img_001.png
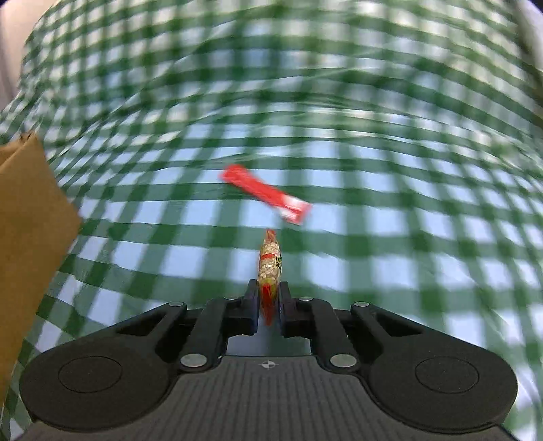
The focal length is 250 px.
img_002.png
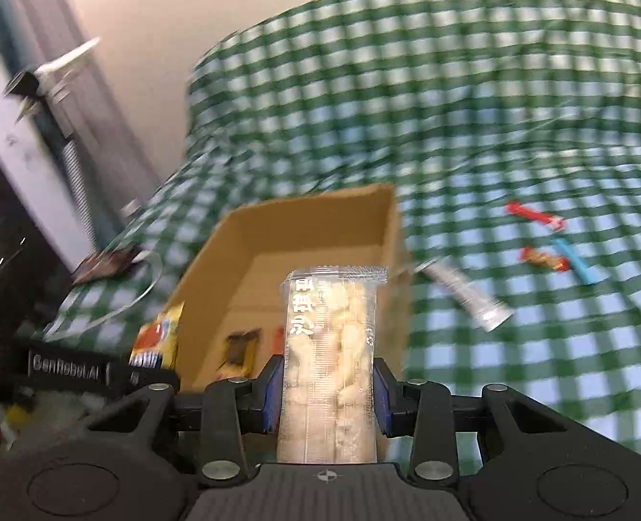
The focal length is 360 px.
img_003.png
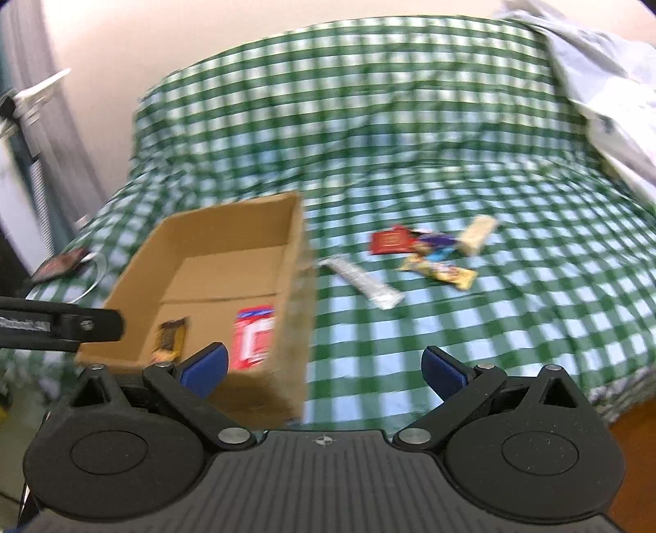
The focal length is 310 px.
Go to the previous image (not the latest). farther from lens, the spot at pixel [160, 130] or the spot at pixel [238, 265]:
the spot at pixel [160, 130]
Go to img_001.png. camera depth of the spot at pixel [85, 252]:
218 mm
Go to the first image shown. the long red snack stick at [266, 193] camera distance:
251 mm
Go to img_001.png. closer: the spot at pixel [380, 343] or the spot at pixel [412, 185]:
the spot at pixel [380, 343]
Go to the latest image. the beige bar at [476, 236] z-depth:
492 mm
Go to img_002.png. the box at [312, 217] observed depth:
576 mm
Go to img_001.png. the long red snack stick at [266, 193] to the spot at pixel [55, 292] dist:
247 mm
